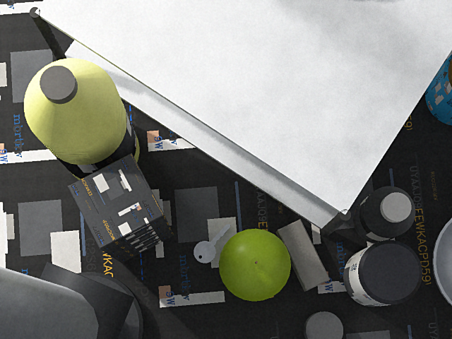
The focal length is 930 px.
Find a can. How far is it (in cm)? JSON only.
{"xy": [383, 274], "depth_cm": 95.1}
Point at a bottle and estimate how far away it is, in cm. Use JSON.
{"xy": [384, 215], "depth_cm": 96.2}
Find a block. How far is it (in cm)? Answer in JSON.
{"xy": [303, 255], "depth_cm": 104.4}
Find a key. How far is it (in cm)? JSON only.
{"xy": [208, 247], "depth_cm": 107.2}
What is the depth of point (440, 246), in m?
1.053
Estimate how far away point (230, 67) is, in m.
0.932
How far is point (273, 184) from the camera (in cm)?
107.9
